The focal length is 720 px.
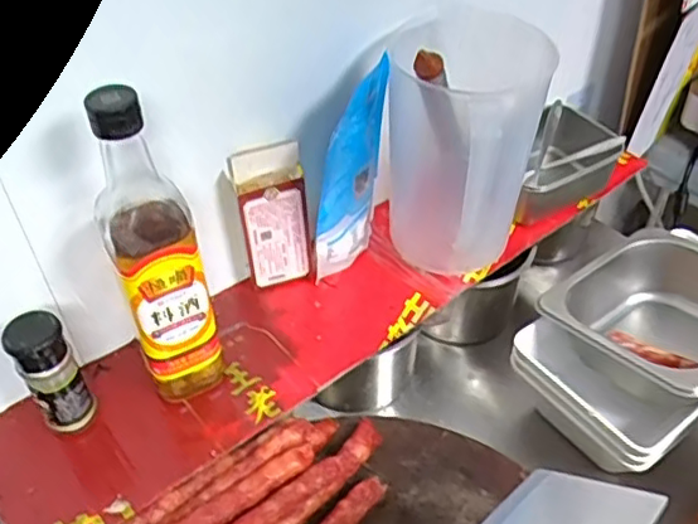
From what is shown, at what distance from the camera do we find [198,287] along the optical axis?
520 mm

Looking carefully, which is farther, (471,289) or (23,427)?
(471,289)

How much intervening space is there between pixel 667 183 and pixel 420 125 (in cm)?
63.9

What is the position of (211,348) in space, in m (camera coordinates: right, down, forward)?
(-0.110, 0.069, 0.577)

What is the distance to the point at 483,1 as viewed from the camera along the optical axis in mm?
1005

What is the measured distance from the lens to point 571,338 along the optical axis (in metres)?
0.640

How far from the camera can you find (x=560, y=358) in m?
0.658

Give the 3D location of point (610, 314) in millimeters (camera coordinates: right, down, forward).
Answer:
(264, 53, 730)

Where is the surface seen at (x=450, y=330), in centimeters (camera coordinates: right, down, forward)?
(10.5, 7.1, 75.1)

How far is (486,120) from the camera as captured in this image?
525 millimetres

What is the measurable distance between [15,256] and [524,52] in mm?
438

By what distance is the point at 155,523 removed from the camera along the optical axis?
1.732 ft

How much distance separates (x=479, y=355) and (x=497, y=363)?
0.070 ft

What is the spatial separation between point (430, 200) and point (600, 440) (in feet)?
0.811

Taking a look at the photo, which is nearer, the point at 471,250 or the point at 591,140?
the point at 471,250

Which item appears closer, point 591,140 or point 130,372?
point 130,372

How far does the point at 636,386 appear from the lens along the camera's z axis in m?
0.617

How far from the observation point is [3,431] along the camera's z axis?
22.78 inches

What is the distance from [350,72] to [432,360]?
1.055 feet

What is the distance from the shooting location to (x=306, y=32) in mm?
824

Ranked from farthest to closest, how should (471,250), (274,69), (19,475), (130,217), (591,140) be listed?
(274,69), (591,140), (471,250), (19,475), (130,217)

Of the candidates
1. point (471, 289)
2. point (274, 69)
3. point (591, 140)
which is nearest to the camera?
point (471, 289)

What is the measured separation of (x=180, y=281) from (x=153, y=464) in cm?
21.1
